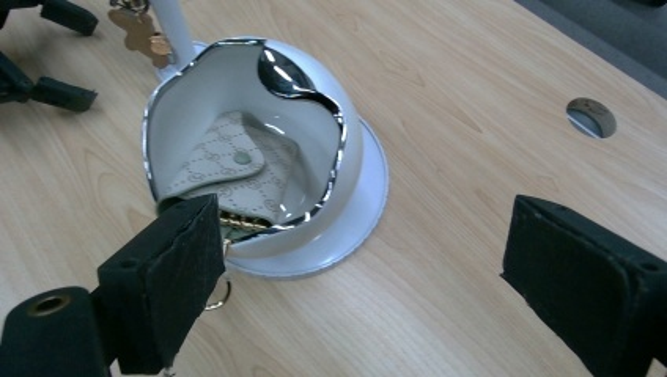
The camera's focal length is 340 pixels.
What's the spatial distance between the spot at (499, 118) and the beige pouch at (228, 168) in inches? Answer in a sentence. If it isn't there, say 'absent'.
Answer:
They're about 10.5 inches apart.
